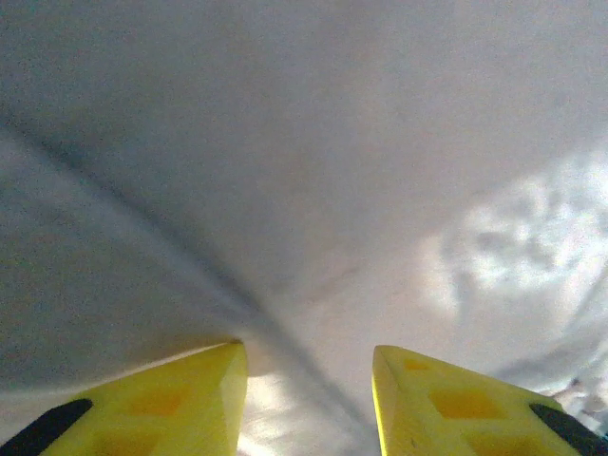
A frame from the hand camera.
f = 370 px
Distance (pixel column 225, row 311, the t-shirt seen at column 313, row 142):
48 millimeters.
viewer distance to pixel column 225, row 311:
96 millimeters.
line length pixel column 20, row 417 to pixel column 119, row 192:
59 millimeters.
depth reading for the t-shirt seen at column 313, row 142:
84 millimeters.
